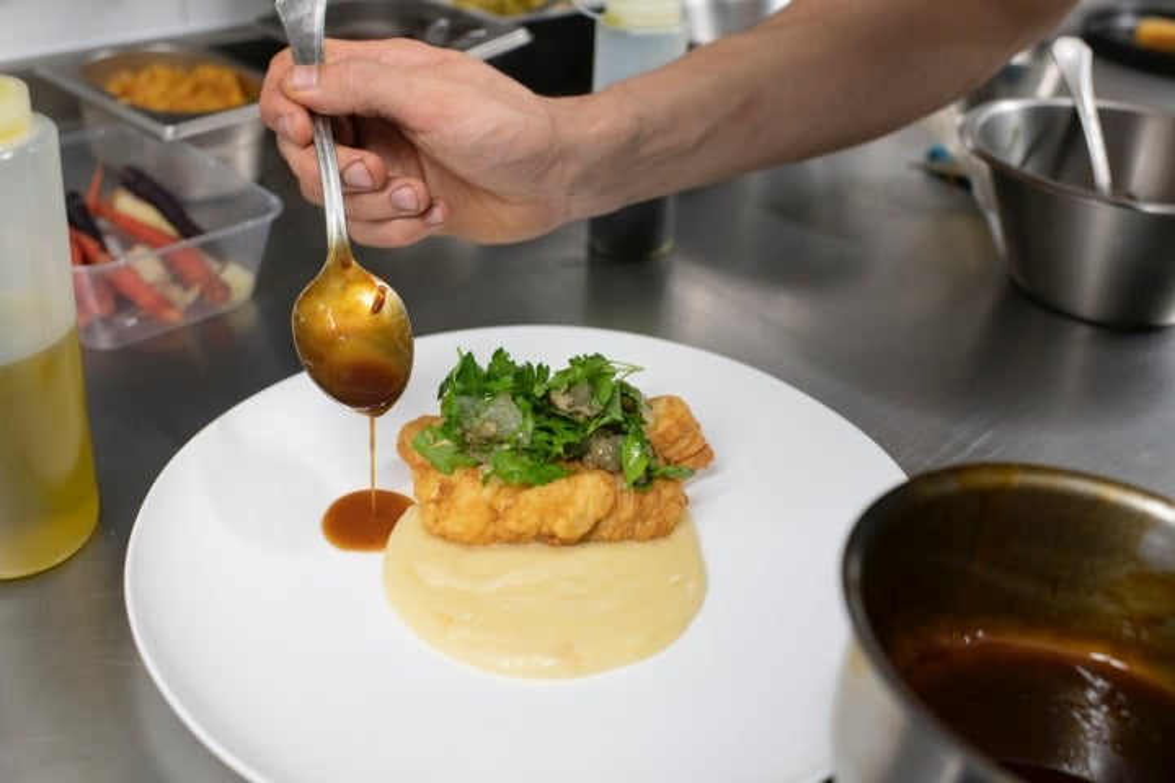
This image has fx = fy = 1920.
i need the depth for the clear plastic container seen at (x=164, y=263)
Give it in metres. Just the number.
0.935
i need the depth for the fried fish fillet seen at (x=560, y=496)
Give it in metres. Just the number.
0.789
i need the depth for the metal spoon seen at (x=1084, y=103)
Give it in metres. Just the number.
1.032
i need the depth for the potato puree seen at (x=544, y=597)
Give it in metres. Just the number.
0.771
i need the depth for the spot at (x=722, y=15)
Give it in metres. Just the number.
1.311
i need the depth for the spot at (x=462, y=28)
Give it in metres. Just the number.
1.193
